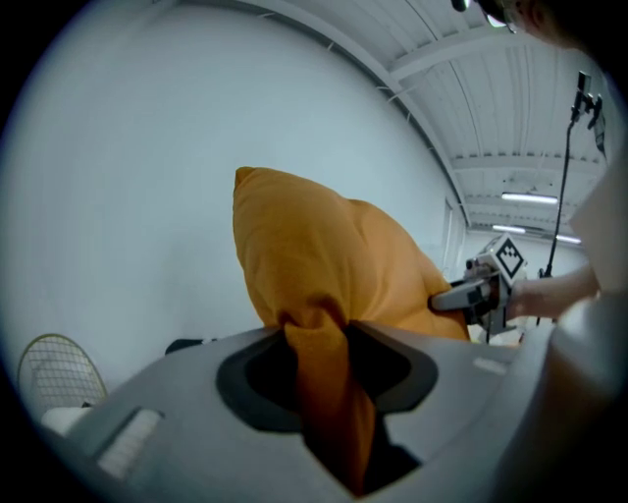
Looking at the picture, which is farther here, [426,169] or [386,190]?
[426,169]

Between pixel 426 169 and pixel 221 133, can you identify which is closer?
pixel 221 133

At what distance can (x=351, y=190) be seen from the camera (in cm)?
103.0

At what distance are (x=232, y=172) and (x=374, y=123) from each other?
1.284 meters

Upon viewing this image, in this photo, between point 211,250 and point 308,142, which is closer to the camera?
point 211,250

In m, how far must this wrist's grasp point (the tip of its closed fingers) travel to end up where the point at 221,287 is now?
0.791

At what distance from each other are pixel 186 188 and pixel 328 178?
0.802 metres

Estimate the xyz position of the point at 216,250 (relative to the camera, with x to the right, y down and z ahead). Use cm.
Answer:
(-51.2, 0.5, 64.8)

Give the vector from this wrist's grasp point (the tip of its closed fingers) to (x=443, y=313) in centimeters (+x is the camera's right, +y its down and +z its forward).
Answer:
(17.2, 4.1, 5.7)

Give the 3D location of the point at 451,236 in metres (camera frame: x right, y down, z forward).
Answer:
(3.404, -0.328, 3.040)

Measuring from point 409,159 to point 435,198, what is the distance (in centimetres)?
99.4

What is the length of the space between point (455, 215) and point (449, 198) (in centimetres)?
96.3

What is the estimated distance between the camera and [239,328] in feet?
2.481

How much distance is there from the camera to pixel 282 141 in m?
0.724

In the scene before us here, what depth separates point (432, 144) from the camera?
5.273 ft

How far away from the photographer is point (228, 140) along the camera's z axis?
57.9 cm

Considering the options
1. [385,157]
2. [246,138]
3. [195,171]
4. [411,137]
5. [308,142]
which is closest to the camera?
[195,171]

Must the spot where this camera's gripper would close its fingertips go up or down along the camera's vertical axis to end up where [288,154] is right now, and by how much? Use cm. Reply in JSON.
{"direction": "up", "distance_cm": 59.8}

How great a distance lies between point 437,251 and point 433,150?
1.675 m

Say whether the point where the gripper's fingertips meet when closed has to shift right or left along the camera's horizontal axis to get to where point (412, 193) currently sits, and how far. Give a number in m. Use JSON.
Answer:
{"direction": "right", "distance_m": 1.089}

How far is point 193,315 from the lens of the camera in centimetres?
61.0

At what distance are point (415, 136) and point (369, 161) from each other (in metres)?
1.220

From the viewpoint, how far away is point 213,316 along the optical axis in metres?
0.670

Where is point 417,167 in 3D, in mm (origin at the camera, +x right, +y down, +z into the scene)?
(1244, -1035, 1531)

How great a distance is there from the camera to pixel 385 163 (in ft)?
3.912

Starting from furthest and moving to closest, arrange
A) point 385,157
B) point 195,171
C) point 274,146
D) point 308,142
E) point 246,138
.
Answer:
point 385,157, point 308,142, point 274,146, point 246,138, point 195,171

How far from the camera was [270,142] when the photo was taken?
69.3 centimetres
